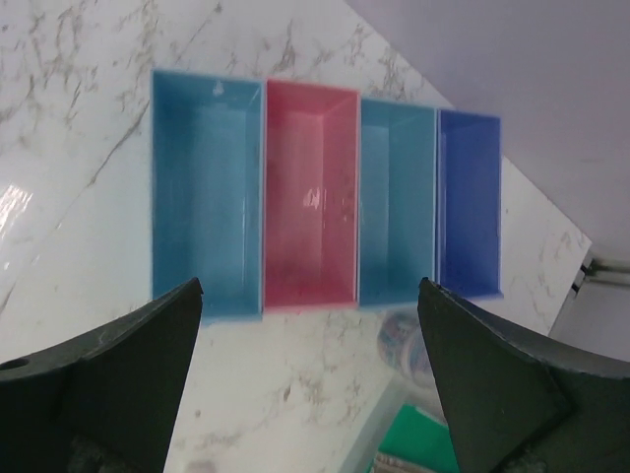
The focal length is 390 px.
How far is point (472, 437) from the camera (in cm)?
10.1
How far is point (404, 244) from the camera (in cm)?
36.6
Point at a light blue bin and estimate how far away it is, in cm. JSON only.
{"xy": [397, 184], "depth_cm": 37.5}
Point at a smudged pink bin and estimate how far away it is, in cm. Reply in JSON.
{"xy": [311, 155], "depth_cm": 35.7}
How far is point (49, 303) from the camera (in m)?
0.289
